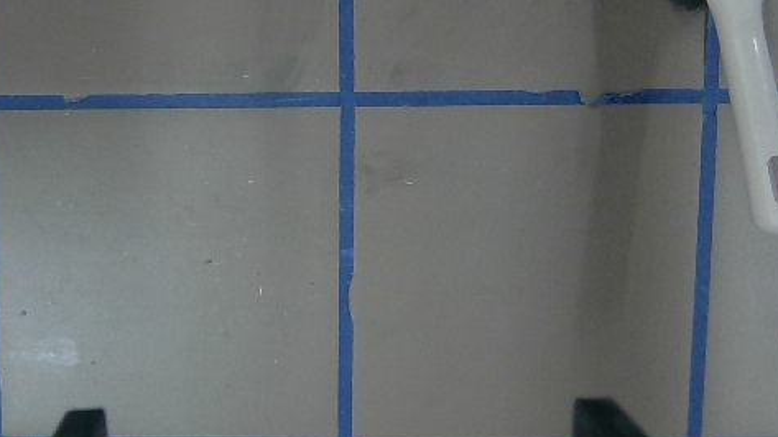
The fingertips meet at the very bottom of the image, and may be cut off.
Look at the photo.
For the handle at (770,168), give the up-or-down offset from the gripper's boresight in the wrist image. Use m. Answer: up 0.019 m
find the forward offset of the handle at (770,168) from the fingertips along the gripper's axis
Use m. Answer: ~0.265 m
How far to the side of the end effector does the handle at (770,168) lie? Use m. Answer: right 0.257 m
